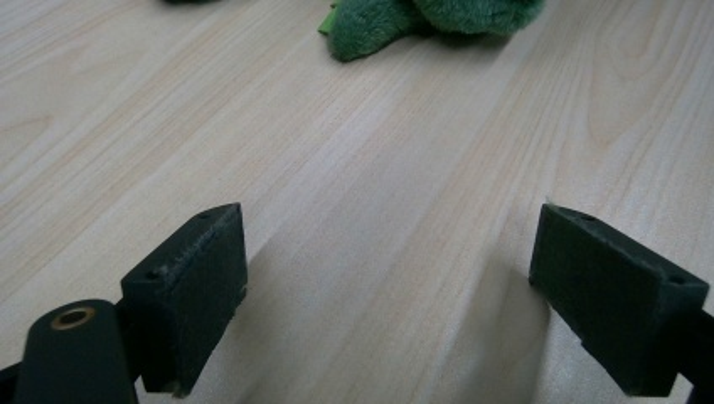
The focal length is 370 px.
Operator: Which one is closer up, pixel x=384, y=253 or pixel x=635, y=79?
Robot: Pixel x=384, y=253
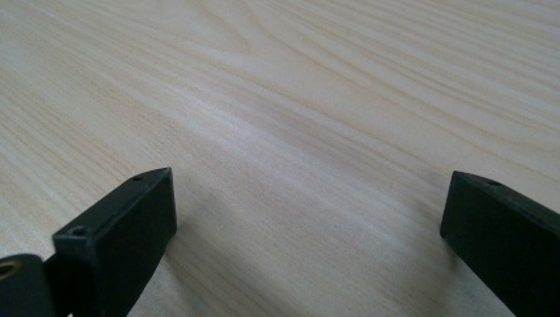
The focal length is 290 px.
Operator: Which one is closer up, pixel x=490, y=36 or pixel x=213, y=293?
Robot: Pixel x=213, y=293
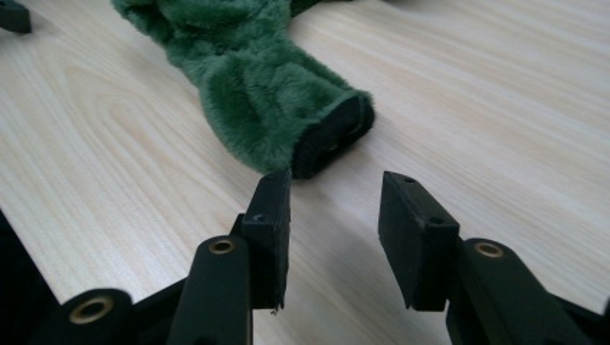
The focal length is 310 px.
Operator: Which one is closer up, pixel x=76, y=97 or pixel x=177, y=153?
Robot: Pixel x=177, y=153
